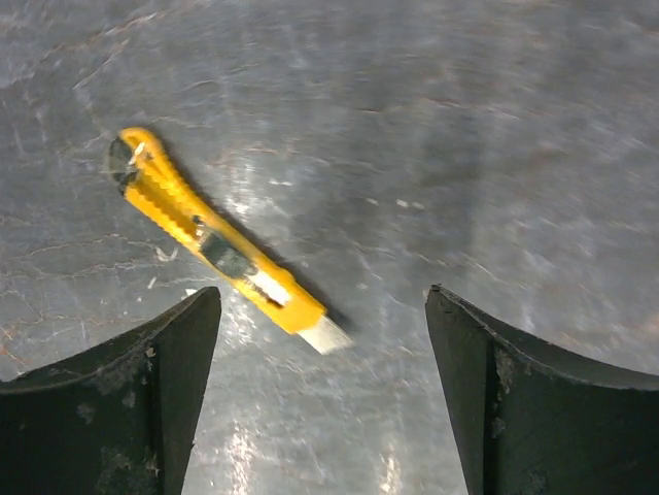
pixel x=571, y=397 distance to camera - 0.063m.
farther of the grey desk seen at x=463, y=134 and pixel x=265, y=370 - Pixel x=265, y=370.
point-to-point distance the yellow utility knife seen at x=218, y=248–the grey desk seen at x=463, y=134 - 0.123m.
